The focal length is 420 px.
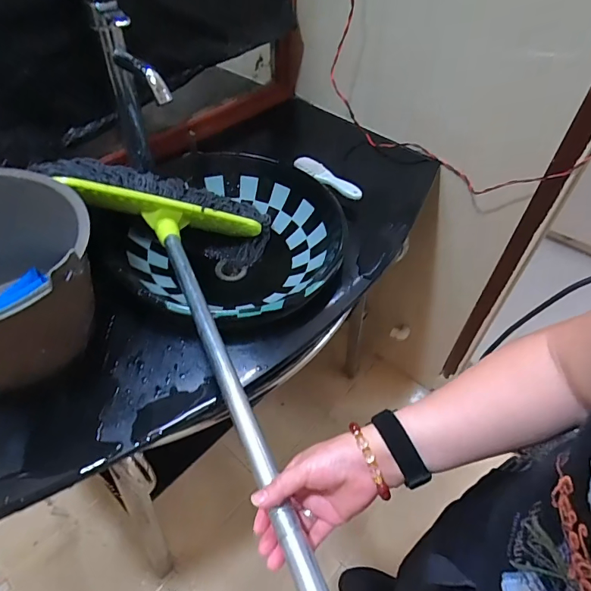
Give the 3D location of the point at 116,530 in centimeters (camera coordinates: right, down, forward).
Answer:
(-47.7, 62.6, 113.1)

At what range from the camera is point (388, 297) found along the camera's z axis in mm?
1297

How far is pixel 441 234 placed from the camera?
1.078 metres

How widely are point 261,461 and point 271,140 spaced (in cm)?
83.6

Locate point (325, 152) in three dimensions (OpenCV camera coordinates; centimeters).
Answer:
(7.7, -36.7, 109.1)

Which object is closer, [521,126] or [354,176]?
[354,176]

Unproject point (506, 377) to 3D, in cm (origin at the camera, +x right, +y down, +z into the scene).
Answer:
(18.2, 7.1, 36.6)

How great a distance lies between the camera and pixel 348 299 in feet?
2.198

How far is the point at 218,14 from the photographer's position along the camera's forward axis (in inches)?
32.23

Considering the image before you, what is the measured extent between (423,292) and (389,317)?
139mm

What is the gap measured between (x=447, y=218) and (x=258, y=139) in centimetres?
49.1

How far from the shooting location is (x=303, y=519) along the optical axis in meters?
0.414

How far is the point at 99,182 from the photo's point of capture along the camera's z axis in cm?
60.6

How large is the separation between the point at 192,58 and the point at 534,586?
90.4 centimetres

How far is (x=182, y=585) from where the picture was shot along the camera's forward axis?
1062 mm

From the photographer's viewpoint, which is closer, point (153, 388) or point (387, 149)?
point (153, 388)

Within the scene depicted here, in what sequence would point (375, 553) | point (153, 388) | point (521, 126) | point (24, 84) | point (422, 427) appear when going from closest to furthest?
point (422, 427) → point (153, 388) → point (24, 84) → point (375, 553) → point (521, 126)

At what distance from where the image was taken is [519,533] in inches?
10.84

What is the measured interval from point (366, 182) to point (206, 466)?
2.698 ft

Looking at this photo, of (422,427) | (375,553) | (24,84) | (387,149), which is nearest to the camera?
(422,427)

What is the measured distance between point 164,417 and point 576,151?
81.7 centimetres

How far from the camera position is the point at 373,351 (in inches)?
55.21

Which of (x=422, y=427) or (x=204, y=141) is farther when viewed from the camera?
(x=204, y=141)
